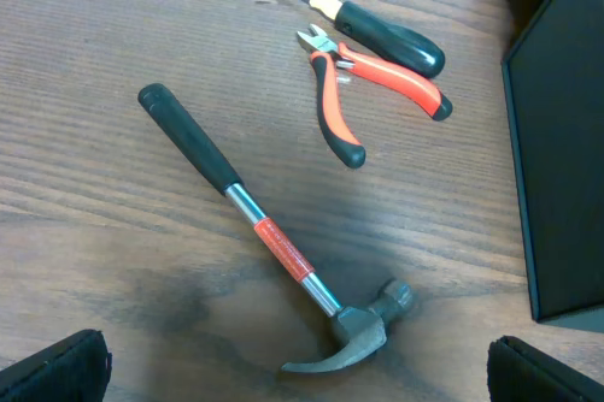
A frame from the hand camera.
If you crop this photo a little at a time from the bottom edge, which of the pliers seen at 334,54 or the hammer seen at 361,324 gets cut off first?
the hammer
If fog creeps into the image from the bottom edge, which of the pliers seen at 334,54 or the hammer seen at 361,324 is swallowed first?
the hammer
